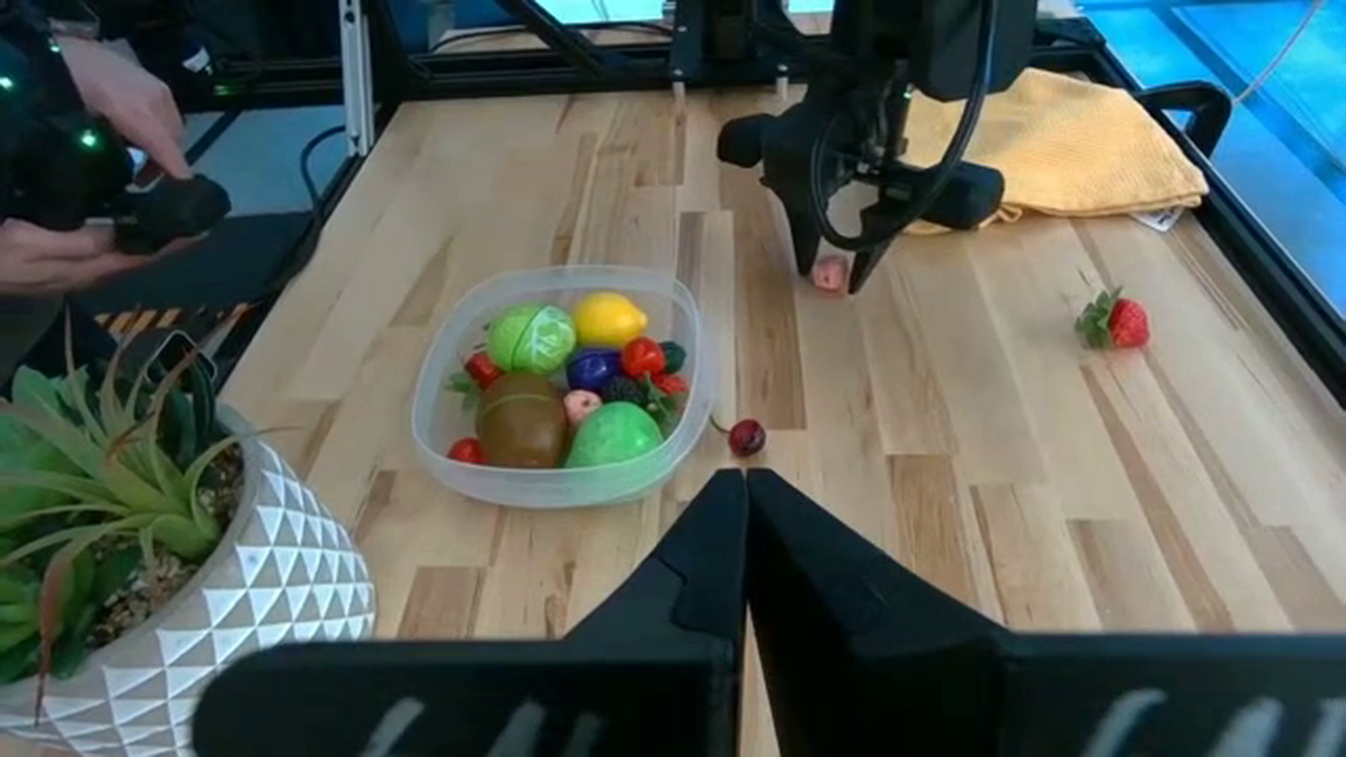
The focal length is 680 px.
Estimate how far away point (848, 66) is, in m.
0.385
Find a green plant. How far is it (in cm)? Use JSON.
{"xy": [118, 432], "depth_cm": 22.6}
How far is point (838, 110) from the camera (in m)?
0.390
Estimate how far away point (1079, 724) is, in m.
0.036
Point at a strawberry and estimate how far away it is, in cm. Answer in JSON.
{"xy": [1109, 324], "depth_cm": 43.3}
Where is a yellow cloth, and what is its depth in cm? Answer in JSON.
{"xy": [1067, 135], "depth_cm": 54.3}
